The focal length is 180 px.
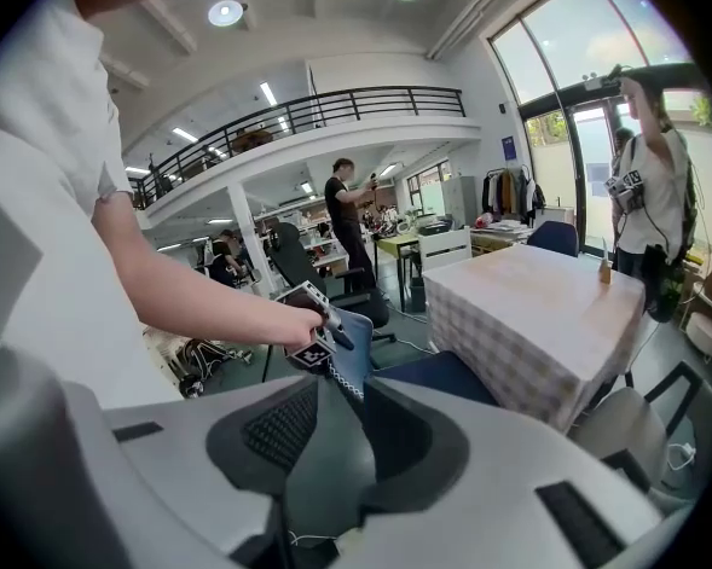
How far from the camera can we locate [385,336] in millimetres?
1479

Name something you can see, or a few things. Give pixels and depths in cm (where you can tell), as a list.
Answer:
- table [527,311]
- person [348,219]: 172.1 cm
- chair [430,376]

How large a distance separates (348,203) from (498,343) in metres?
1.648

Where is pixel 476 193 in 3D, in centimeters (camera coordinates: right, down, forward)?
(302.4, -226.0, 387.8)

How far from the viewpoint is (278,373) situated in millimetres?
1417

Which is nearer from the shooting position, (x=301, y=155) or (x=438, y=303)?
(x=438, y=303)

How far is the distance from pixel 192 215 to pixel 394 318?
5.738 metres

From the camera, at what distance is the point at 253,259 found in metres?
3.335

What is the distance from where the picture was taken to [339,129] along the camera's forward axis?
8.896 feet

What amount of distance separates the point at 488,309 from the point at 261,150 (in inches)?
153.98

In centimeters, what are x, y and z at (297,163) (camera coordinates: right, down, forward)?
(-107.6, -231.1, 302.3)

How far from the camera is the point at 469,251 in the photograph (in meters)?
1.107

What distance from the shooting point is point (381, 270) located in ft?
11.249

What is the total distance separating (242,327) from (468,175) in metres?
5.597

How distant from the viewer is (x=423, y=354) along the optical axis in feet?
4.279

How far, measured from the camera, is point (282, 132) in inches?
116.08

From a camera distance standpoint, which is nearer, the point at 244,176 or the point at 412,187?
the point at 244,176
